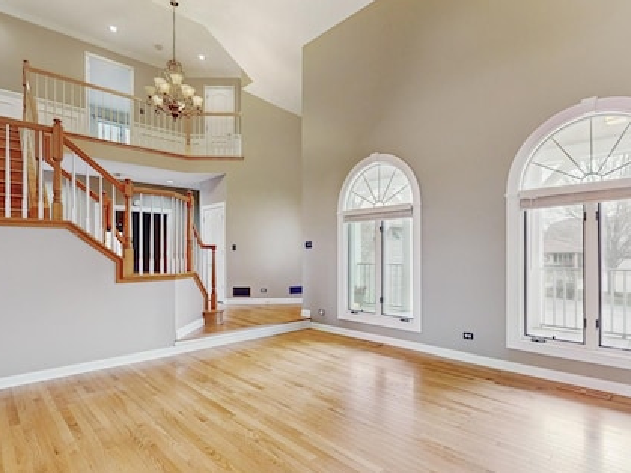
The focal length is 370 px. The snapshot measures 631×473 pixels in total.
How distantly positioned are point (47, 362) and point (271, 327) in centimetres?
268

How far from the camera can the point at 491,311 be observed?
3809 millimetres

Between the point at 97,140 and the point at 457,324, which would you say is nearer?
the point at 457,324

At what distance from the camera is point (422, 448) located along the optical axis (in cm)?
223

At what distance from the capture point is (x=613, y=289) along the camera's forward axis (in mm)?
3093

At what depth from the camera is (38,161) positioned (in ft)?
12.9

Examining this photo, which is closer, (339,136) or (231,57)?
(339,136)

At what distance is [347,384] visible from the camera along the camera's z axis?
11.2 ft

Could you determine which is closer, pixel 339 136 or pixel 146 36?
pixel 339 136

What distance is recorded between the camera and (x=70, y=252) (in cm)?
392

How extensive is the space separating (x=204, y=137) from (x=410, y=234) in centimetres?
581

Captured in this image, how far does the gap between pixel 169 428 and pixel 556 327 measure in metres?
3.53

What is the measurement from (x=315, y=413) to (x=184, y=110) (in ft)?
16.7

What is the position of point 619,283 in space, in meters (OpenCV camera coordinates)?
(2.72, 0.42, 3.06)

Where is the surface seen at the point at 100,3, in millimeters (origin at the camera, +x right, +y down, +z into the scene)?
(-3889, -4246, 7262)

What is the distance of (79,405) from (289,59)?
623 centimetres

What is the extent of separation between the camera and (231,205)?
8.10 meters

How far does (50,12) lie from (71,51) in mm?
740

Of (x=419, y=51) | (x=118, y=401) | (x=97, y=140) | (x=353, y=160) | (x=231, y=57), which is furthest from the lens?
(x=231, y=57)

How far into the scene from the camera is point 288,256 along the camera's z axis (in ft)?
27.5

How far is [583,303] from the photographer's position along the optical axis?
10.6 ft

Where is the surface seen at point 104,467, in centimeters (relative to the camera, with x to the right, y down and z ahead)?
(-117, 130, 214)

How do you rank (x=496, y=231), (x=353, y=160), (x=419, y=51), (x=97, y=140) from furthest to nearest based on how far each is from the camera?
(x=97, y=140), (x=353, y=160), (x=419, y=51), (x=496, y=231)
